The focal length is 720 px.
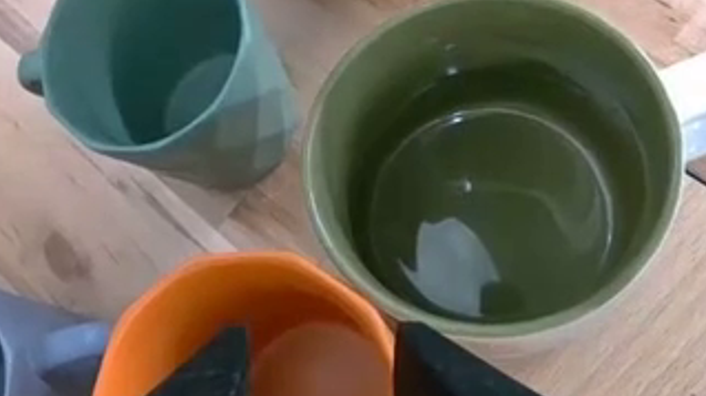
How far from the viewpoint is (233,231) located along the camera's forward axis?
0.347 meters

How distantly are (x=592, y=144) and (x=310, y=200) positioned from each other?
0.372 ft

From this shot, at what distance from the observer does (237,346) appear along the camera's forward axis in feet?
0.310

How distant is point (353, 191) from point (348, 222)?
1.3cm

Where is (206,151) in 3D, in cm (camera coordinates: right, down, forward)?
(-5.8, -1.8, 28.0)

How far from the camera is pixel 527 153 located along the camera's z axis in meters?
0.280

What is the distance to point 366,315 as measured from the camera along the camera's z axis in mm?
183

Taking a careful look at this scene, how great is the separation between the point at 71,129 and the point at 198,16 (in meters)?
0.089

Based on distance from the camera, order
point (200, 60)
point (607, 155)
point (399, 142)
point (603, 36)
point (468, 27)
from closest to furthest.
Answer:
point (603, 36) < point (468, 27) < point (607, 155) < point (399, 142) < point (200, 60)

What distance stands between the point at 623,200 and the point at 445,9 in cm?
9.3

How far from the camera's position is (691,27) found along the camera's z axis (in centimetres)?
32.6

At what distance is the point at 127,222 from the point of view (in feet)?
1.181

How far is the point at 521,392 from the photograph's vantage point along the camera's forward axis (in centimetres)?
8.2

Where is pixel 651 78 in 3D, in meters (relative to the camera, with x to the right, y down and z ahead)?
(0.073, -0.029, 0.190)

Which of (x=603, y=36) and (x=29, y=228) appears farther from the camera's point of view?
(x=29, y=228)

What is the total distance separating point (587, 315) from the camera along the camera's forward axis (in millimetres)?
178

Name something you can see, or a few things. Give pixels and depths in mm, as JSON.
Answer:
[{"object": "orange mug", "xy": [268, 386], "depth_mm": 271}, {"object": "olive mug", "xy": [490, 186], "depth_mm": 287}]

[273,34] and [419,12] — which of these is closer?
[419,12]
